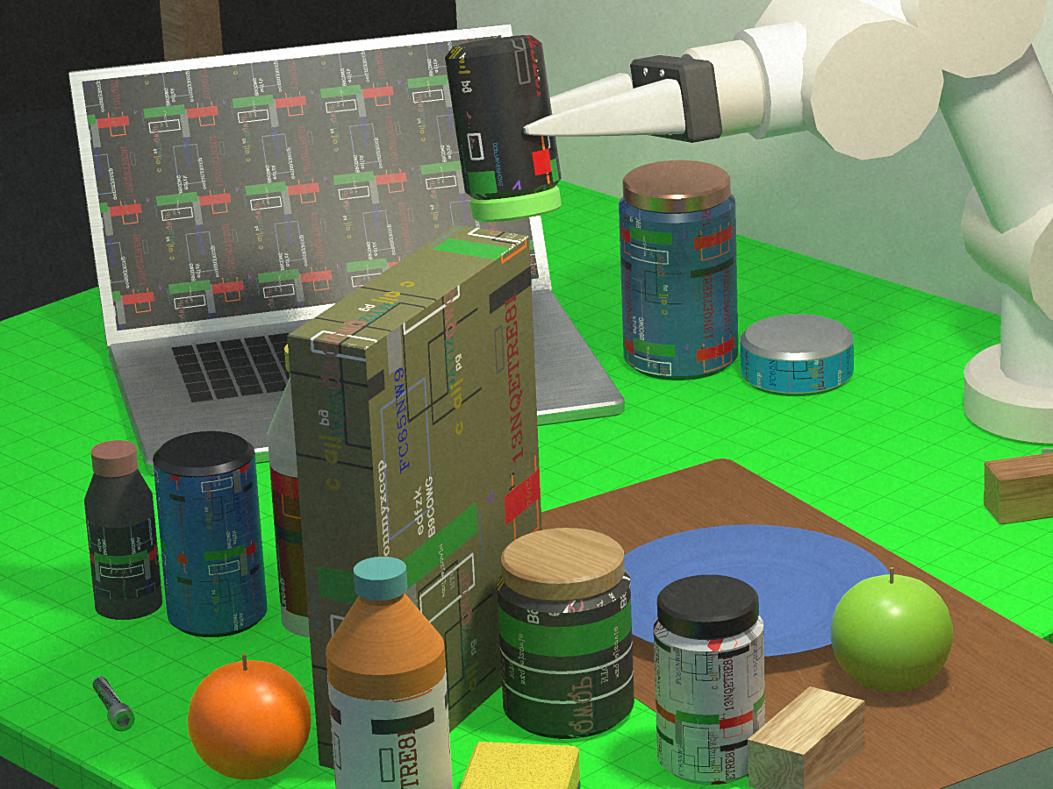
hey which is further back, the jar at x=565, y=633 or the can at x=797, y=355
the can
Is it the case that the point at x=784, y=601 lies farther from the camera than the point at x=640, y=173? Return a boolean.
false
What's the range from the camera to the bolt at x=114, y=706? Report lengths in feet.
~7.0 ft
What's the camera's distance to the point at x=89, y=667? Report lengths in feet.
~7.3 ft
What is the distance between the camera and the bottle at x=122, y=535? Report lengths in feet.
~7.4 ft
I want to know how far the point at x=371, y=503 is from the camera. Report lengths in feet.
~6.6 ft
distance camera the point at x=1038, y=714
Report lengths in feet.
~7.0 ft
